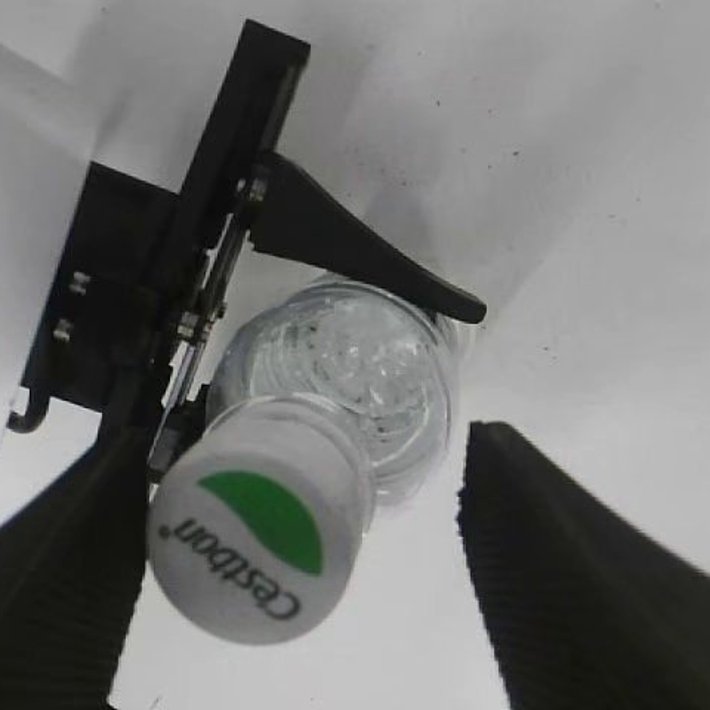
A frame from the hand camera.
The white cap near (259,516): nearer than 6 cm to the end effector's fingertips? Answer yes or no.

yes

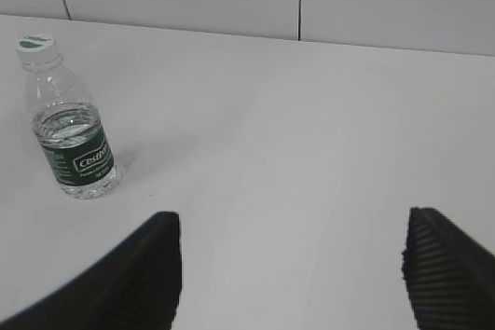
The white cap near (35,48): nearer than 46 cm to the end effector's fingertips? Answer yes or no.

yes

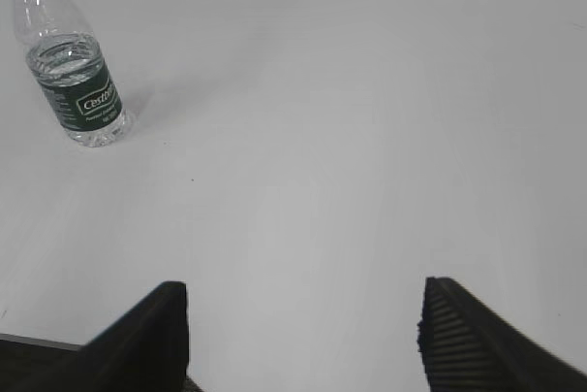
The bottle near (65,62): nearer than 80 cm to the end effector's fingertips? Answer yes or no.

yes

